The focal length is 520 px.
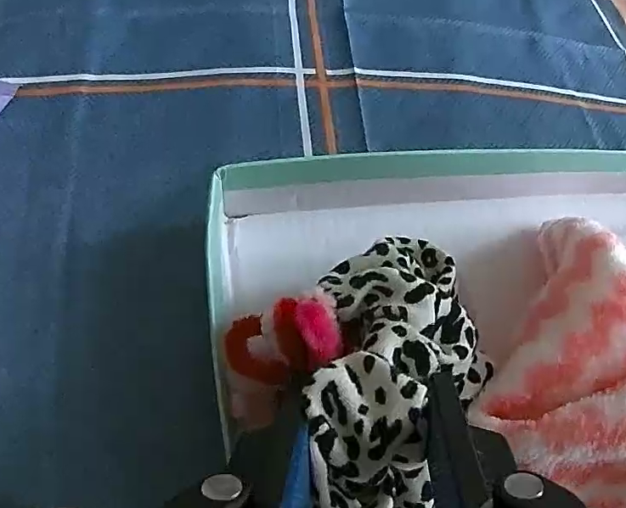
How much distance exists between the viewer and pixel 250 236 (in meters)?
0.179

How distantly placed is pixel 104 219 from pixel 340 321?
10.4 cm

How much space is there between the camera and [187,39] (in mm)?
217

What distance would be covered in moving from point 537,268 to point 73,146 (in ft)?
0.616

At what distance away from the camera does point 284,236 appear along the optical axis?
18.0 cm

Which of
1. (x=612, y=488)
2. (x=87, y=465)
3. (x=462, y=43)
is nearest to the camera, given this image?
(x=612, y=488)

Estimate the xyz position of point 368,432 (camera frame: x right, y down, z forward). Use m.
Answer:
(0.011, 0.037, 0.104)

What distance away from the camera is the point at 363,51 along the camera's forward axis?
224 millimetres

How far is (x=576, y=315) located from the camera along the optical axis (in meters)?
0.131

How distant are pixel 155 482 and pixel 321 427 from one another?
0.249 ft

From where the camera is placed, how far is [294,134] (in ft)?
0.662

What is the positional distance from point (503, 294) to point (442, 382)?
0.273ft

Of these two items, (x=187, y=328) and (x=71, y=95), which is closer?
(x=187, y=328)

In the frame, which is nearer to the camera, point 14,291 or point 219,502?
point 219,502

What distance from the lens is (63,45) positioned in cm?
20.9

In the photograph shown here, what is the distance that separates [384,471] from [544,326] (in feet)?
0.213

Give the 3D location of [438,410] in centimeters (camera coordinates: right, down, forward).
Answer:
(2.5, 3.2, 9.9)

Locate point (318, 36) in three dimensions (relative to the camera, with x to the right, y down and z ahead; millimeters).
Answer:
(1, -100, 226)

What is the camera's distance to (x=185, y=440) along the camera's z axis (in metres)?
0.152

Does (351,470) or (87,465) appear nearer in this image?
(351,470)

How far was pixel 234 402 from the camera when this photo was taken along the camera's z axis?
0.132 metres

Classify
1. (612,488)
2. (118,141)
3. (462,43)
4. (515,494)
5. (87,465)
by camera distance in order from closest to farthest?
1. (515,494)
2. (612,488)
3. (87,465)
4. (118,141)
5. (462,43)

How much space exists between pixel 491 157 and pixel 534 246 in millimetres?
41
